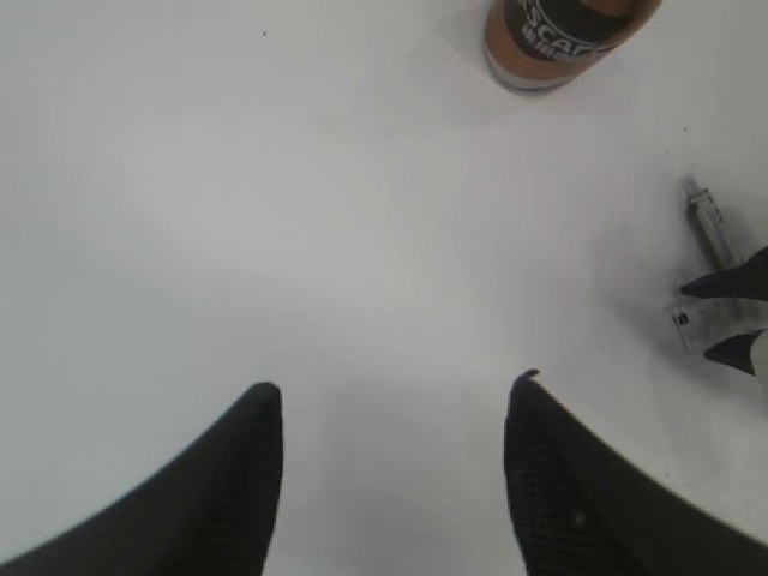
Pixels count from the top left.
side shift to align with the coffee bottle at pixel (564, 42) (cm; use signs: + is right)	7
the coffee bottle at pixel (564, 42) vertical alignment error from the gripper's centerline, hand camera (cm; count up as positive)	7
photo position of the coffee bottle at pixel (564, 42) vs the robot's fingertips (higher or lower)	higher
